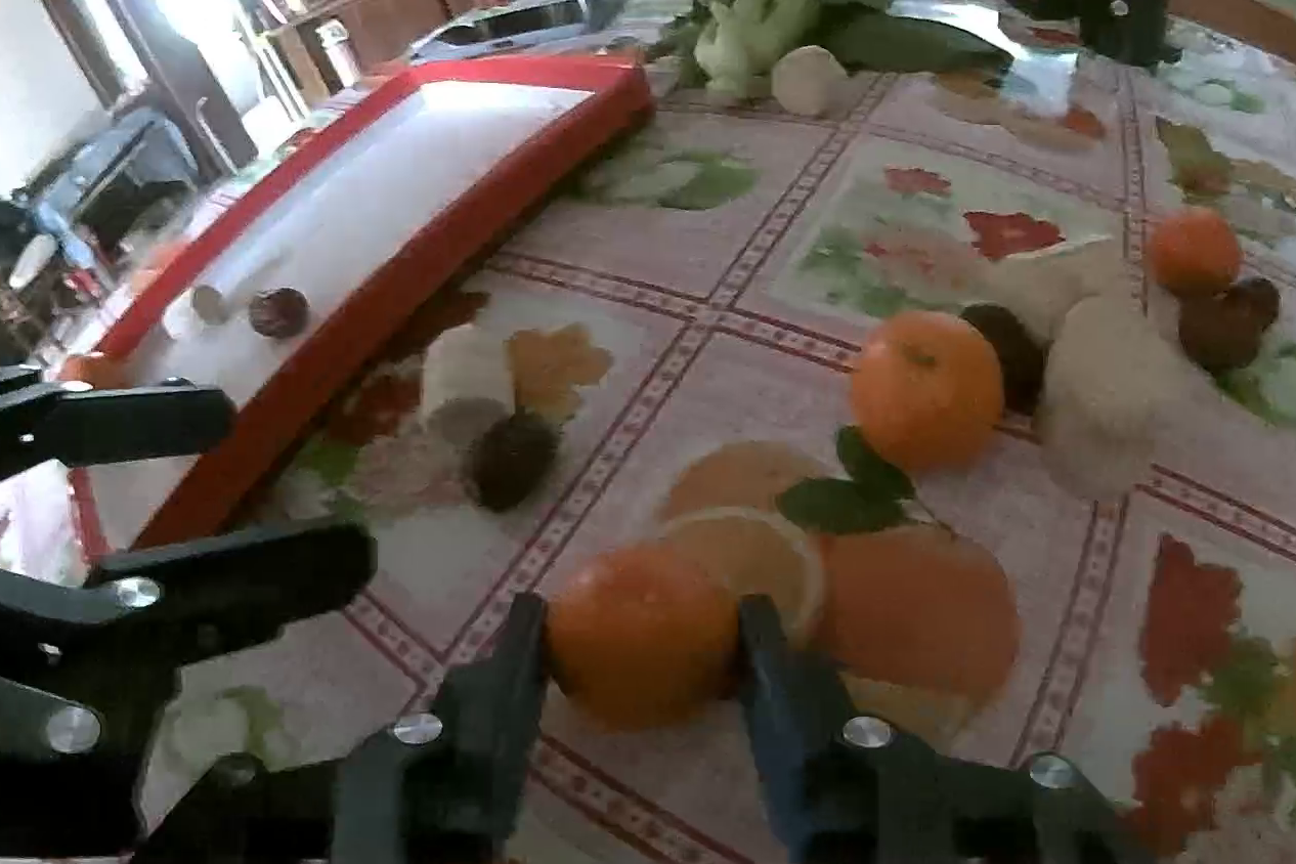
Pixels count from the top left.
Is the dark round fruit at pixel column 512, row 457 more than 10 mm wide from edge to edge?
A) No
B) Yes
B)
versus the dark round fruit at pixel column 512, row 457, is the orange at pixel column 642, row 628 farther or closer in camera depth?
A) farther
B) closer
B)
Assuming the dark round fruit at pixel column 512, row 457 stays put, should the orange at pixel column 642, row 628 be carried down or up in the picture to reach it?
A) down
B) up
B)
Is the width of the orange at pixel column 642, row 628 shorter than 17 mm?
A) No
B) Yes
A)
